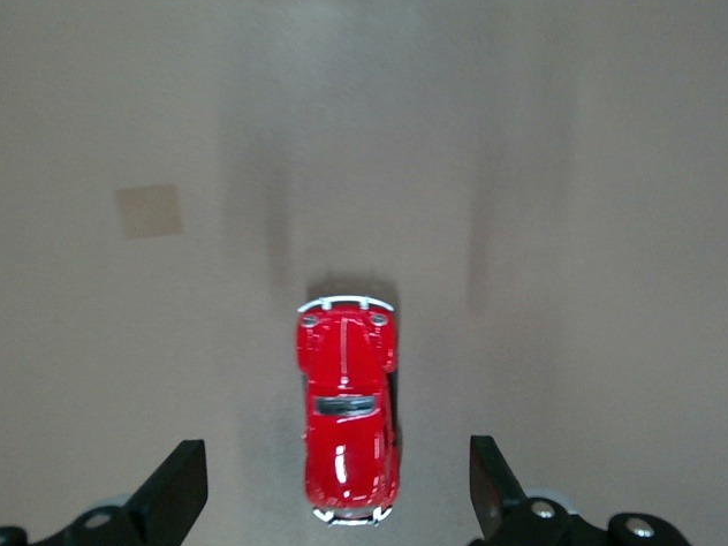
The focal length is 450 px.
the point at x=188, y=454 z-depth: 13.7 cm.
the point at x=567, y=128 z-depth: 19.6 cm.
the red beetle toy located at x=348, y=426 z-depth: 19.5 cm.
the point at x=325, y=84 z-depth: 19.7 cm.
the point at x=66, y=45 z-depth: 19.7 cm.
